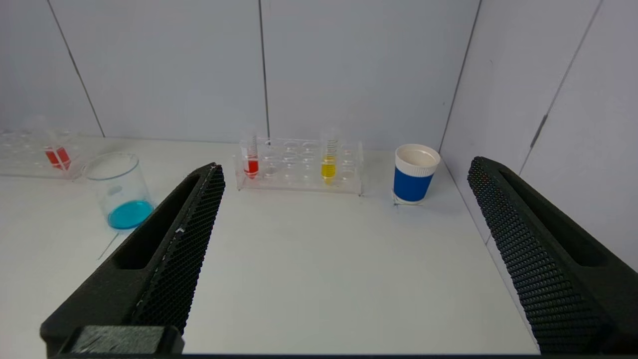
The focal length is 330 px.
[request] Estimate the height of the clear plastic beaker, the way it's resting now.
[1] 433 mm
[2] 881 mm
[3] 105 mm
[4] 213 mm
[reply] 3
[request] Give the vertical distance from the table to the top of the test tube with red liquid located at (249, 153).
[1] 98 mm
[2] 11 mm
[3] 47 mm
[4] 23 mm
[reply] 1
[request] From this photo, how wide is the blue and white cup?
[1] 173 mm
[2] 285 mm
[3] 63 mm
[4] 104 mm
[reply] 3
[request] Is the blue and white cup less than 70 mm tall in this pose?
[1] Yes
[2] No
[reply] 2
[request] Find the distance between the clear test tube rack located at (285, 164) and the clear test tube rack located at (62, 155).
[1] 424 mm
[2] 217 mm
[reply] 1
